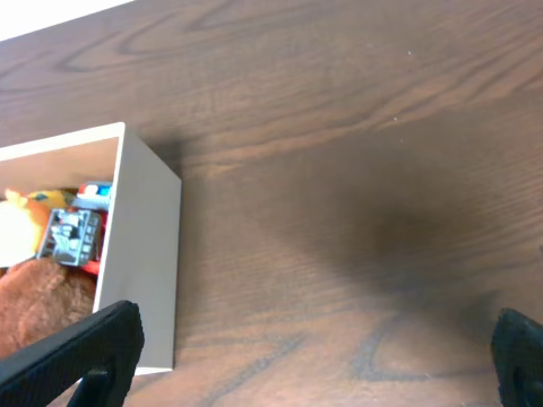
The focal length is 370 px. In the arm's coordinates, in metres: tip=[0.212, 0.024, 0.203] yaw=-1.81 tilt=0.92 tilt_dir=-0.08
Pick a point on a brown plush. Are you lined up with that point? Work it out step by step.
Brown plush: pixel (39, 300)
Going straight down, the gripper lands at: (366, 371)
Offset right in the picture ≈ -0.223 m
Offset up in the picture ≈ 0.041 m
Picture right, in the arm's axes = (cos(yaw), sin(yaw)) = (cos(-1.81), sin(-1.81)) = (-0.237, -0.972)
Picture up, in the arm's axes = (-sin(yaw), cos(yaw)) = (0.972, -0.237)
Move = offset right × picture right + offset up × picture up = -0.223 × (-0.237, -0.972) + 0.041 × (0.972, -0.237) = (0.093, 0.207) m
Goal = tip + move = (0.212, 0.024) + (0.093, 0.207) = (0.305, 0.231) m
Distance to move = √(0.093² + 0.207²) = 0.227 m
Lined up (within 0.02 m)? 0.227 ≥ 0.02, so no
